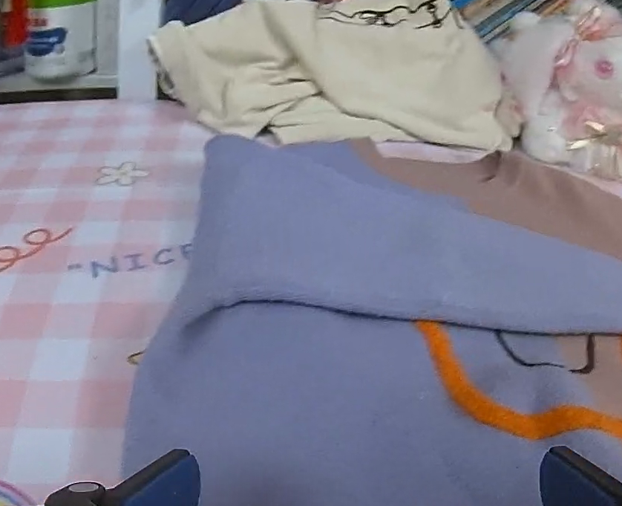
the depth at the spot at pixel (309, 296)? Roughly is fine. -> From where the picture was taken, the spot at pixel (309, 296) is about 26 cm away.
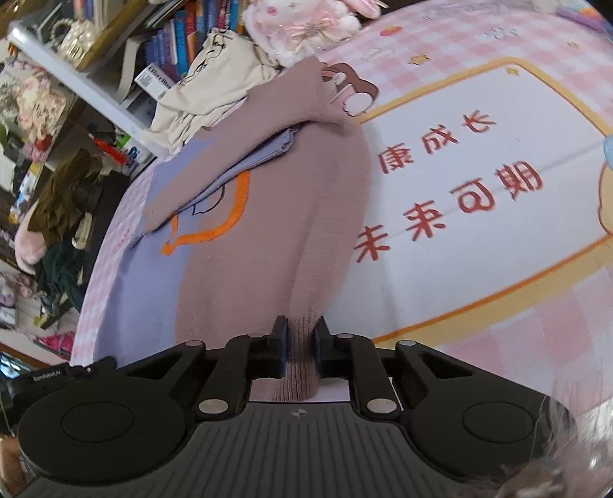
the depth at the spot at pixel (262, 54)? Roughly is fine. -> From where the picture was taken, the spot at pixel (262, 54) is about 42 cm away.
